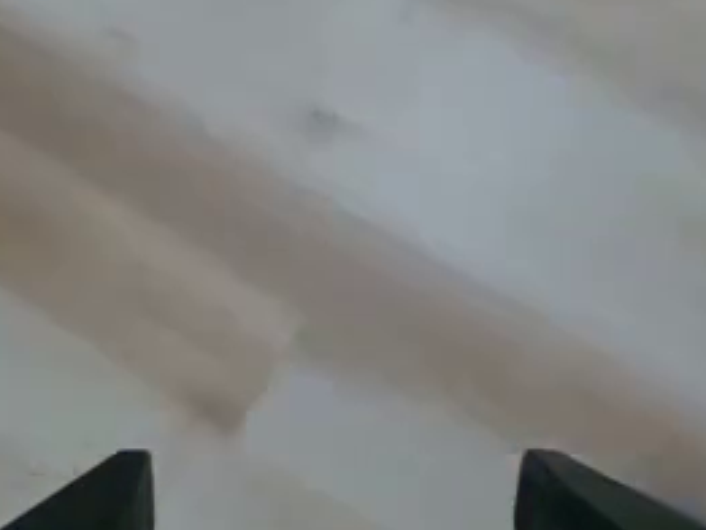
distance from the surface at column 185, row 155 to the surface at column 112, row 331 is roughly six centimetres
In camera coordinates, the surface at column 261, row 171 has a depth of twenty-nine centimetres.
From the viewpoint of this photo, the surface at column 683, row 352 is twenty-seven centimetres away.
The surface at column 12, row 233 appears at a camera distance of twenty-nine centimetres.
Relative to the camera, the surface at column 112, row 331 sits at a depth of twenty-nine centimetres.
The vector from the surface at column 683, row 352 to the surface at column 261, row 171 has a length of fourteen centimetres.
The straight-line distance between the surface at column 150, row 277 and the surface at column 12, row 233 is five centimetres.
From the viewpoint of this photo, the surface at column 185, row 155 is twenty-nine centimetres away.
